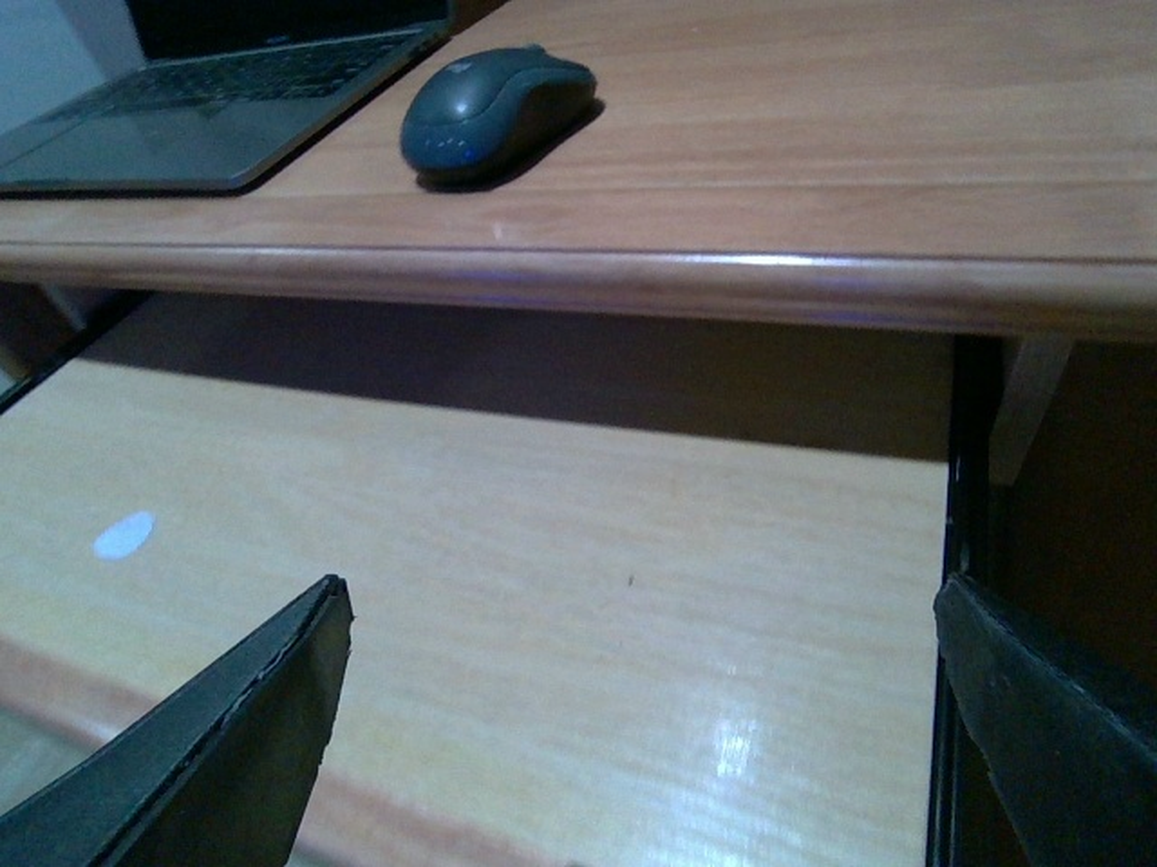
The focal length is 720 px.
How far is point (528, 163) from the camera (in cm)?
31.0
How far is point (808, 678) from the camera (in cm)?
20.5
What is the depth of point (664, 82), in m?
0.350
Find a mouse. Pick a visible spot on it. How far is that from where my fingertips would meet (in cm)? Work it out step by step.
Where the fingertips would meet: at (635, 604), depth ≈ 10.0 cm
Mouse: at (496, 107), depth ≈ 28.5 cm
Ahead = object depth - fingertip depth = 28.5 - 10.0 = 18.5 cm
Right of the fingertips ≈ -4.1 cm
Down from the fingertips ≈ -15.6 cm
Straight-line distance = √(ahead² + right² + down²) = √(18.5² + (-4.1)² + (-15.6)²) = 24.5 cm
